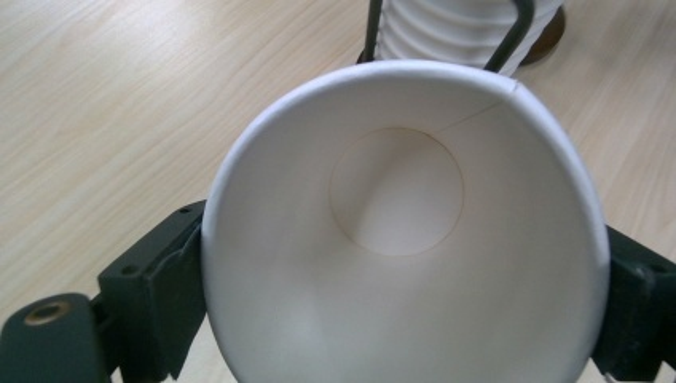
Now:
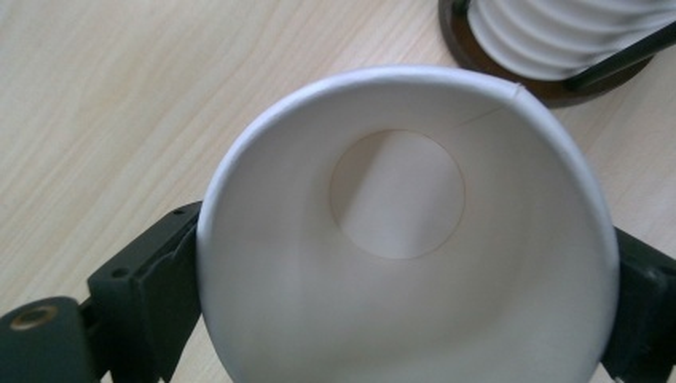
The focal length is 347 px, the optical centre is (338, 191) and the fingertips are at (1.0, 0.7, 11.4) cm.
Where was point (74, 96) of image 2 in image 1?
[56, 123]
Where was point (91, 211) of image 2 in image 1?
[46, 214]
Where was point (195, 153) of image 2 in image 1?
[151, 173]
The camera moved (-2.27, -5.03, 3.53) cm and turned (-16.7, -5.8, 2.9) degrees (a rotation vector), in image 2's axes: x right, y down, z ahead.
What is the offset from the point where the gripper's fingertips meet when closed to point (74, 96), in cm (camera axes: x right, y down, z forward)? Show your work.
Match in image 1: (56, 123)
Lens distortion: small
With the camera's turn undone = (56, 123) rotated by (16.7, 5.8, -2.9) degrees = (81, 33)
Shift in y = 33 - 96 = -63 px
Pixels from centre = 33 - 191 = -158 px
Depth = (focal length * move down - pixels from centre * move ahead) / shift = (347 * (-5.03) - (-158) * 3.53) / (-63) = (-1745.41 - (-557.74)) / (-63) = -1187.67 / (-63) = 18.9 cm
Right of the camera: about -14.6 cm
Down from the camera: about -5.3 cm
Offset = (right, down, depth) - fingertips = (-14.6, -5.3, 18.9) - (1.0, 0.7, 11.4) = (-15.6, -6.0, 7.5) cm
Is that point where the fingertips would close? no
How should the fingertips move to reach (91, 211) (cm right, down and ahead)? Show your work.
Match in image 1: (46, 214)
Lens distortion: small
With the camera's turn undone = (46, 214) rotated by (16.7, 5.8, -2.9) degrees = (96, 127)
Shift in y = 127 - 211 = -84 px
Pixels from centre = 127 - 191 = -64 px
Depth = (focal length * move down - pixels from centre * move ahead) / shift = (347 * (-5.03) - (-64) * 3.53) / (-84) = (-1745.41 - (-225.92)) / (-84) = -1519.49 / (-84) = 18.1 cm
Right of the camera = (x - centre x) * depth / focal length = (91 - 338) * 18.1 / 347 = -12.9 cm
Down from the camera = (y - centre y) * depth / focal length = (211 - 191) * 18.1 / 347 = 1.0 cm
Offset = (right, down, depth) - fingertips = (-12.9, 1.0, 18.1) - (1.0, 0.7, 11.4) = (-13.9, 0.3, 6.7) cm
Is that point where the fingertips would close? no
